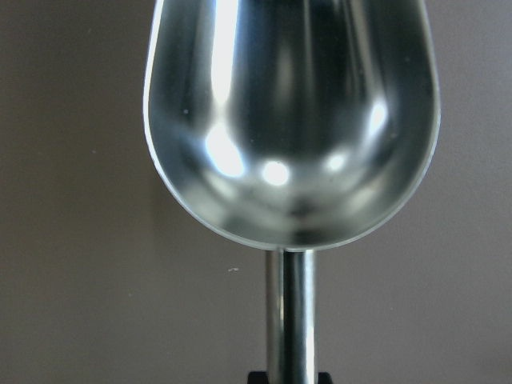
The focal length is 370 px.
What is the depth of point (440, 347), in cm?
22.8
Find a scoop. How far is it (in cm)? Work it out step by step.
Location: (292, 111)
Endpoints: (171, 192), (413, 192)
Size in pixels = 413 - 171 = 242 px
Actual size ≈ 8.8 cm
Distance = focal length × actual size / size in pixels = 370 × 8.8 / 242 = 13.5 cm
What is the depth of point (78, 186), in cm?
19.6
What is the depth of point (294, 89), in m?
0.133
